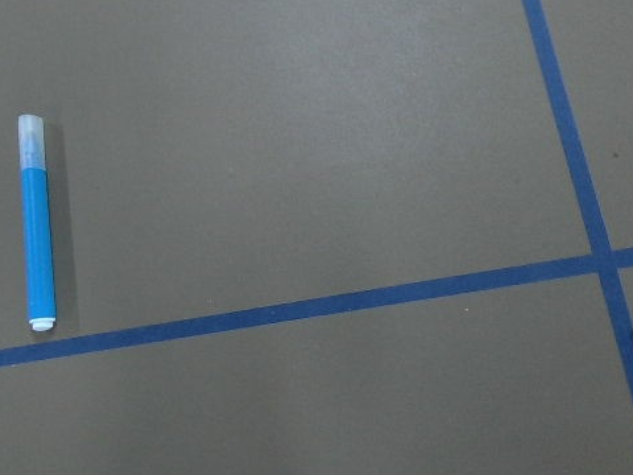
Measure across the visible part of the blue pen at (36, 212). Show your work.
Actual span ≈ 13.4 cm
Endpoints: (31, 114), (43, 331)
Span in the image = √((43 - 31)² + (331 - 114)²) = 217 px
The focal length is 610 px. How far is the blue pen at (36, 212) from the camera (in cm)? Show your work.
Distance = focal length × actual span / span in the image = 610 × 13.4 / 217 = 37.7 cm
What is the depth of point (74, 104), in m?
0.390
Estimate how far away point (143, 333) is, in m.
0.354
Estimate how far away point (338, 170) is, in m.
0.357
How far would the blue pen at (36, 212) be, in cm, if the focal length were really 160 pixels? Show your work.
Distance = focal length × actual span / span in the image = 160 × 13.4 / 217 = 9.9 cm
